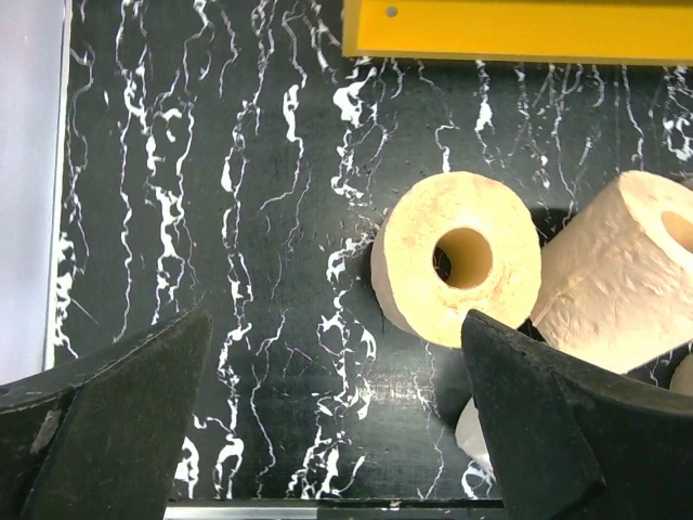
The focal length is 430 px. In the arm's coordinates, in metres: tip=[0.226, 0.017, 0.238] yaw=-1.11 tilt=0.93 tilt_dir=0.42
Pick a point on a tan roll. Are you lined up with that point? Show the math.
Tan roll: at (460, 211)
Where the gripper would land, going straight down: (325, 300)
Gap right in the image ≈ 0.086 m
Gap up in the image ≈ 0.059 m
Image right, in the arm's axes = (cos(yaw), sin(yaw)) = (cos(-1.11), sin(-1.11)) = (0.445, -0.896)
Image up, in the arm's axes = (-sin(yaw), cos(yaw)) = (0.896, 0.445)
Move = gap right * image right + gap up * image up = 0.086 * (0.445, -0.896) + 0.059 * (0.896, 0.445) = (0.091, -0.051) m
New position = tip + move = (0.226, 0.017) + (0.091, -0.051) = (0.317, -0.034) m
Length of the move = sqrt(0.091^2 + (-0.051)^2) = 0.104 m
Lined up (within 0.02 m)? 0.104 >= 0.02, so no
